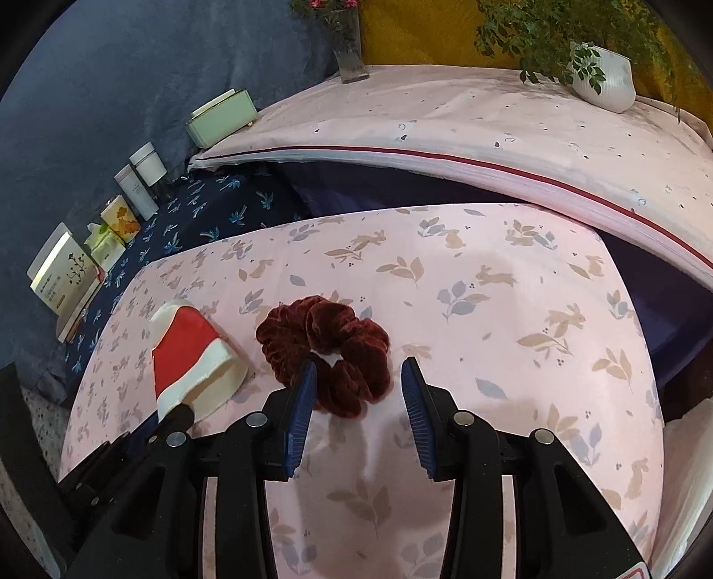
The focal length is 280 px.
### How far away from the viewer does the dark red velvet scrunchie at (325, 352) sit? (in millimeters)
Its depth is about 159mm.

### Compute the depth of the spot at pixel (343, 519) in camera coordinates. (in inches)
Roughly 4.3in.

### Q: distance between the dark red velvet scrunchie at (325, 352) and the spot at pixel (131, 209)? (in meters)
0.839m

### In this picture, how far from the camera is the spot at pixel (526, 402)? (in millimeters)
It's 121mm away.

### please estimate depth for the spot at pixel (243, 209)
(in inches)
I'd say 22.6in.

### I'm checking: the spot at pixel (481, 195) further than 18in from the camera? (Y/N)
N

